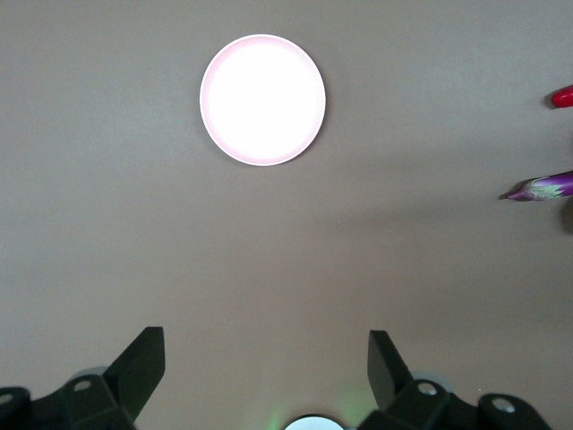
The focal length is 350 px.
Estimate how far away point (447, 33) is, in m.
0.540
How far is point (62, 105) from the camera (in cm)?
57.3
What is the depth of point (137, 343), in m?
0.132
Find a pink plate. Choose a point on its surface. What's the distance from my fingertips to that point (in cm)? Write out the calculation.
Where the fingertips would meet: pixel (267, 350), depth ≈ 16.4 cm
Pink plate: pixel (263, 99), depth ≈ 56.2 cm
Ahead = object depth - fingertip depth = 56.2 - 16.4 = 39.8 cm
Right of the fingertips ≈ -3.1 cm
Down from the fingertips ≈ -25.5 cm
Straight-line distance = √(ahead² + right² + down²) = √(39.8² + (-3.1)² + (-25.5)²) = 47.4 cm
